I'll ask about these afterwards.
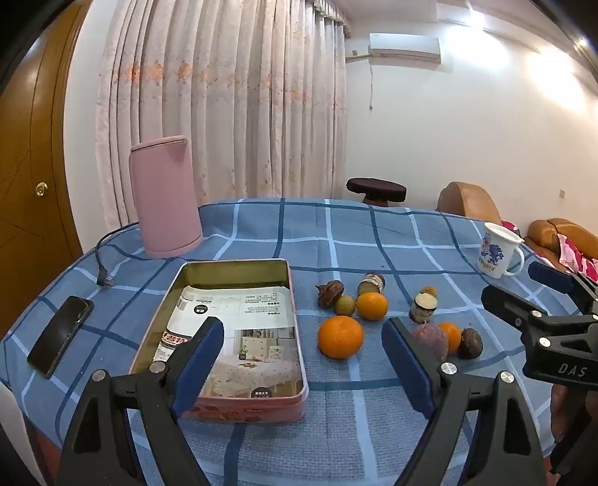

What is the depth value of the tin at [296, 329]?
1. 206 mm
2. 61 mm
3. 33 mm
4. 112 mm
1.
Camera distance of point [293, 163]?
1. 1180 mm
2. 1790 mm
2.
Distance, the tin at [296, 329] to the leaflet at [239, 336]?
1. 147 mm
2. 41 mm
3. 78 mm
3.
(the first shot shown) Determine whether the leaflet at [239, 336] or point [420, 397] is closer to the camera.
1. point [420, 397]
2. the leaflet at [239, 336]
1.
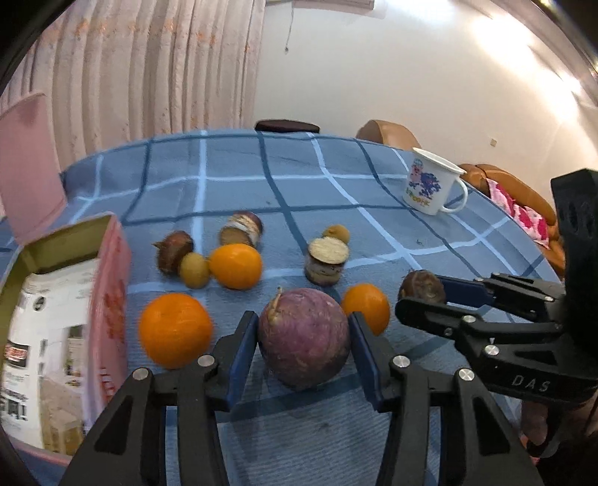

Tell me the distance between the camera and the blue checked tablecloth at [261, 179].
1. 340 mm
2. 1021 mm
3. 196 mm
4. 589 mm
1.
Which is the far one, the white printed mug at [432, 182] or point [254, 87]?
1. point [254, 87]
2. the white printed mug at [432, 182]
1.
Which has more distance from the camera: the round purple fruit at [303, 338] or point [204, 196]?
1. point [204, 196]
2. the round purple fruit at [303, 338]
1.
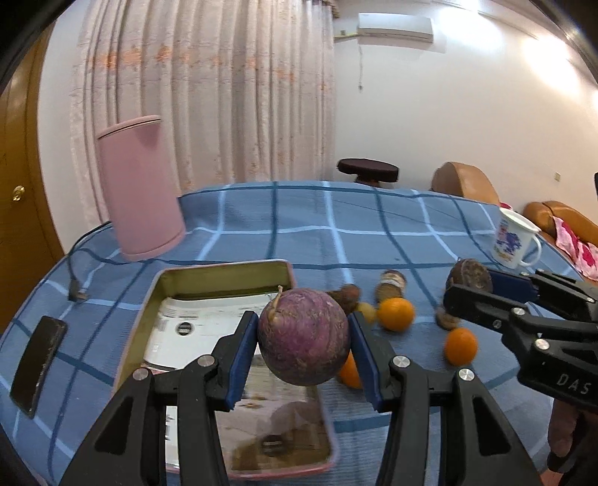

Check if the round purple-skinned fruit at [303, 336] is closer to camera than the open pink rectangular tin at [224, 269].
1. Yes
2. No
1.
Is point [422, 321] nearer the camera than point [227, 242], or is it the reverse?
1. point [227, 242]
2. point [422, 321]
2.
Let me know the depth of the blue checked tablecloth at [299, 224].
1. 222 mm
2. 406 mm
2.
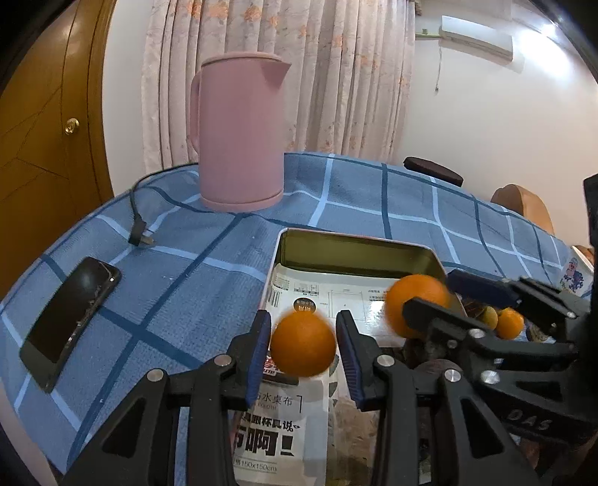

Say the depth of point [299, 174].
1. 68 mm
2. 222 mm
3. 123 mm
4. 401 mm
4.
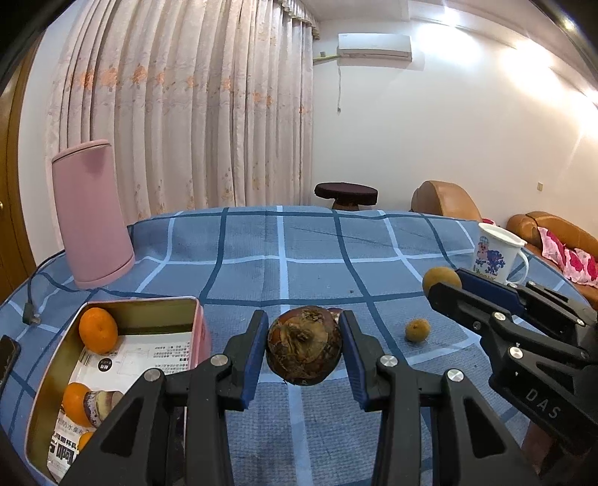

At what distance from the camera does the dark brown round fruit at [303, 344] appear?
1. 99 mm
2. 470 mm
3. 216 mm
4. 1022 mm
1.
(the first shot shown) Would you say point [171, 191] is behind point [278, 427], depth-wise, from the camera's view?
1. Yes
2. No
1.
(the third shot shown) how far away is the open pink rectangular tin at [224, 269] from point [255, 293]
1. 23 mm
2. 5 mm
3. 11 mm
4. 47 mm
4.
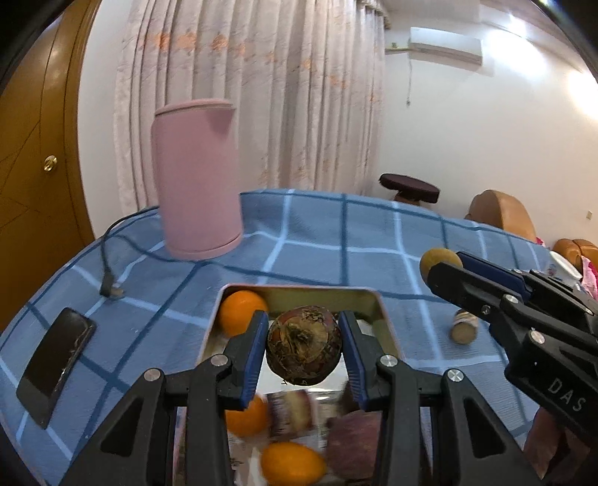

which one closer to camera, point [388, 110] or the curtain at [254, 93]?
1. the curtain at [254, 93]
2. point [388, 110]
1.
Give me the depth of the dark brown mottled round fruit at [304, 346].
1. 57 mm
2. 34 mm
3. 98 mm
3.
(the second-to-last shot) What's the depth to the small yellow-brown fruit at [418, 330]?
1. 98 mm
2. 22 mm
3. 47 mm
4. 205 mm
4.
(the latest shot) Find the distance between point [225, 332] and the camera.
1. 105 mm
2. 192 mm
2.
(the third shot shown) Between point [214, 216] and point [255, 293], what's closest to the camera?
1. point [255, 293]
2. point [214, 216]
1.
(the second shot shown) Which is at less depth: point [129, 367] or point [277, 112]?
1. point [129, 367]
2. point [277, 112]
1.
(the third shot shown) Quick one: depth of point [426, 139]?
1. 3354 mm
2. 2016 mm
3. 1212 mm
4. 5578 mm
2.
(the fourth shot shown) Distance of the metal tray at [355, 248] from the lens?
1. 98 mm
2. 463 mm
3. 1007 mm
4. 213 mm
4.
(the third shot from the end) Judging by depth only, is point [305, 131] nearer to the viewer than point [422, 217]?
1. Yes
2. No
2.
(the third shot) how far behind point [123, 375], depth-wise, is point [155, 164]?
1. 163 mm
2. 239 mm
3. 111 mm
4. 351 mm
1.
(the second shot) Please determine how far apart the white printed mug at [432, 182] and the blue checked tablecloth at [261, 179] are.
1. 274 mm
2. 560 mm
1.
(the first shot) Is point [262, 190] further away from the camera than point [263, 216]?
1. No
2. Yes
2.
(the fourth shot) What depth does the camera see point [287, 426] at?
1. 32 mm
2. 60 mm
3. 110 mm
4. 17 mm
3.
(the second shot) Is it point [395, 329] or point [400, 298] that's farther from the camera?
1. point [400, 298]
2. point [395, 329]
2.
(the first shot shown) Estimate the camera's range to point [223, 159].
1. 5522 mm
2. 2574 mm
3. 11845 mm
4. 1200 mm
4.
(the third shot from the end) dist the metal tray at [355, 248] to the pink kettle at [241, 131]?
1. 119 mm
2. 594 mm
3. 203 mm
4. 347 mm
3.
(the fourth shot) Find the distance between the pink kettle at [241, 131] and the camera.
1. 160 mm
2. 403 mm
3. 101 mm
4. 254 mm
4.
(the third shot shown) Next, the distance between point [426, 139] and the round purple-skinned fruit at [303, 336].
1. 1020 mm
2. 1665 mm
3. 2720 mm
3.
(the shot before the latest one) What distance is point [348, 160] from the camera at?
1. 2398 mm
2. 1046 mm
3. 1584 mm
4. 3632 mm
1.
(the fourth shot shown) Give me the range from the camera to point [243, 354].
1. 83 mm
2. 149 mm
1.
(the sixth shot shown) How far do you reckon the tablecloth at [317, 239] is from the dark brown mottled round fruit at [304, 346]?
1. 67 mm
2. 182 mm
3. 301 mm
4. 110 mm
3.
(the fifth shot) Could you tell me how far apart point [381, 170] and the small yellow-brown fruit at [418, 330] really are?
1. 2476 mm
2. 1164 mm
1.
